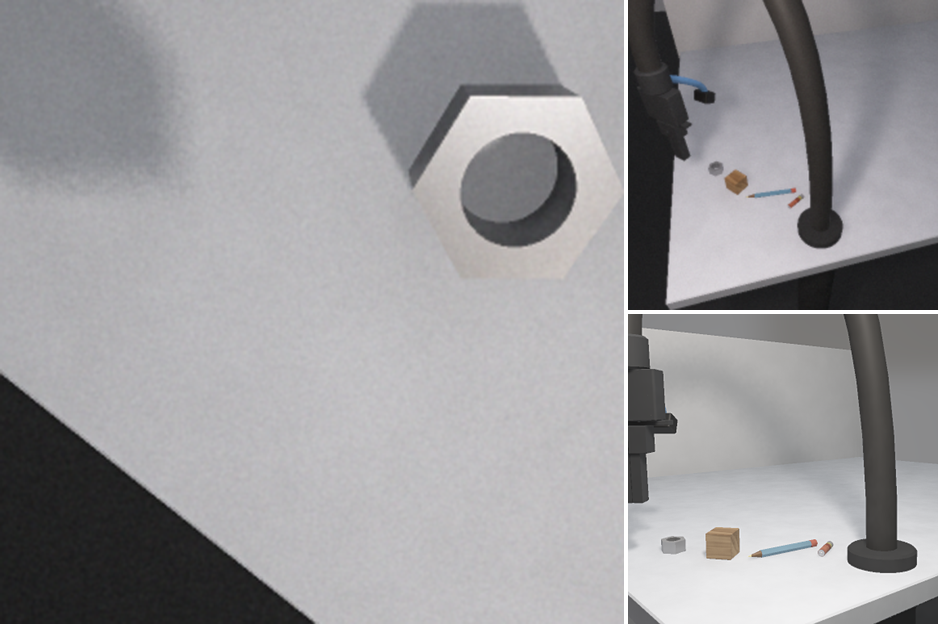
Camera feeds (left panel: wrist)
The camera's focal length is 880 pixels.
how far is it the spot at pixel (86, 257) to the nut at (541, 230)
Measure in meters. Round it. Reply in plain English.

As the crow flies, the spot at pixel (86, 257) to the nut at (541, 230) is 0.09 m.

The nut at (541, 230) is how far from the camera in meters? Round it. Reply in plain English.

From the look of it, the nut at (541, 230) is 0.16 m from the camera.

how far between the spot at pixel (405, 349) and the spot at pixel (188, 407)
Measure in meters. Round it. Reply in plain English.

The vector from the spot at pixel (405, 349) to the spot at pixel (188, 407) has a length of 0.05 m.

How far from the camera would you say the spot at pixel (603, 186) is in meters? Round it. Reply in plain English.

The spot at pixel (603, 186) has a depth from the camera of 0.15 m.

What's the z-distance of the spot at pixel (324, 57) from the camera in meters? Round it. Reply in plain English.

The spot at pixel (324, 57) sits 0.16 m from the camera.

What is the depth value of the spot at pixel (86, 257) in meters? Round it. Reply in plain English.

The scene depth at the spot at pixel (86, 257) is 0.18 m.

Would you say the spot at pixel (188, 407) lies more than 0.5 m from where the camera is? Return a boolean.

false

